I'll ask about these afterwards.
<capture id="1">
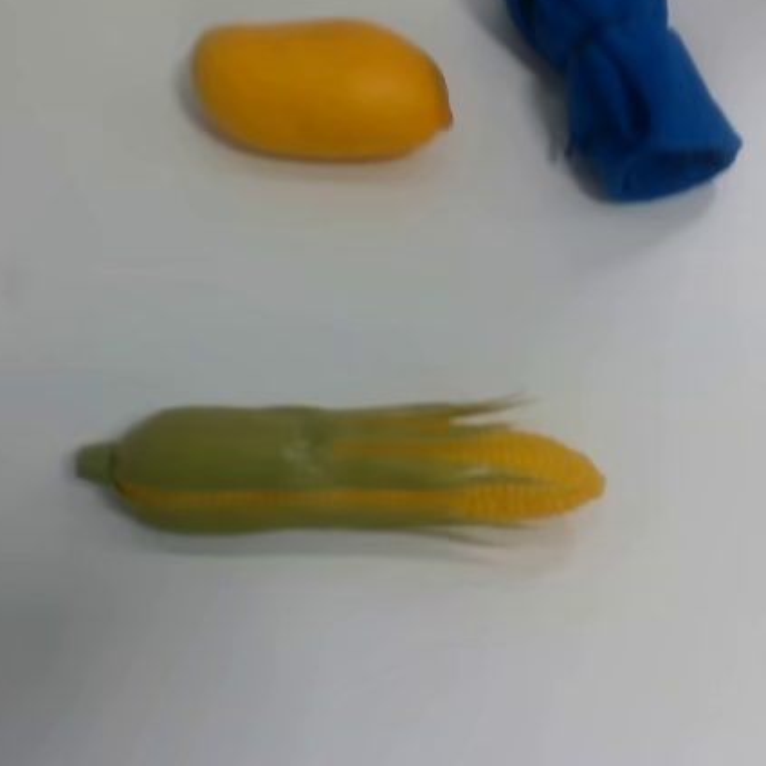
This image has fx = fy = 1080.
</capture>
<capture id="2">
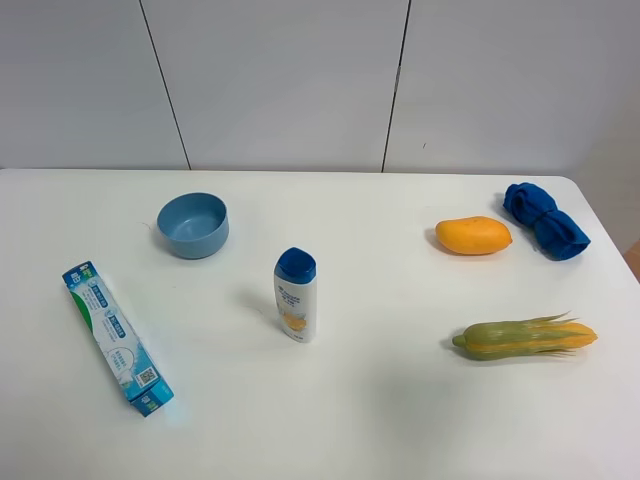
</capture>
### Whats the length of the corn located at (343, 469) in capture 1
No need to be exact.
200 mm

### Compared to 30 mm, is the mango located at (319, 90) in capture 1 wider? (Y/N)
Y

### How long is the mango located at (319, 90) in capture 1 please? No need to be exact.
115 mm

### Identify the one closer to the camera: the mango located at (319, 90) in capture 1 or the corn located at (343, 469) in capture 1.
the corn

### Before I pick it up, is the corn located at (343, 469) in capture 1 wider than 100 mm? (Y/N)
N

